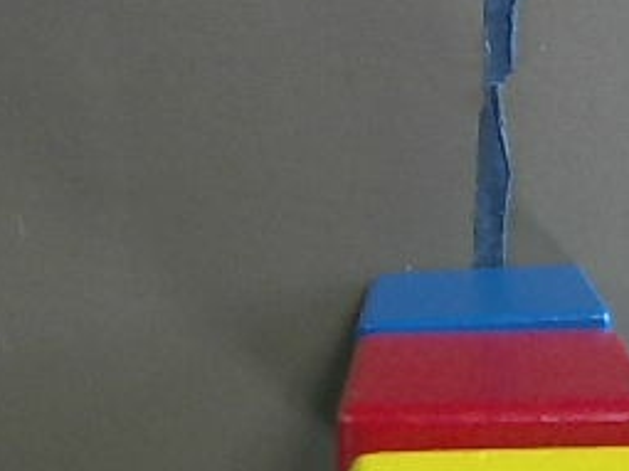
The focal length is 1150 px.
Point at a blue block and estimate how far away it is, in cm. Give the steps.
Location: (467, 299)
Opposite edges: (365, 302), (597, 297)
Span in the image = √((597 − 365)² + (302 − 297)²) = 232 px
True span ≈ 4.8 cm
Depth = focal length × true span ÷ span in the image = 1150 × 4.8 ÷ 232 = 23.8 cm
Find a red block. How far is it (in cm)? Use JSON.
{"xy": [445, 390], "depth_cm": 18.7}
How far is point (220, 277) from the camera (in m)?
0.270
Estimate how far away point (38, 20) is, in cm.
26.7
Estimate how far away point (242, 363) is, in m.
0.271
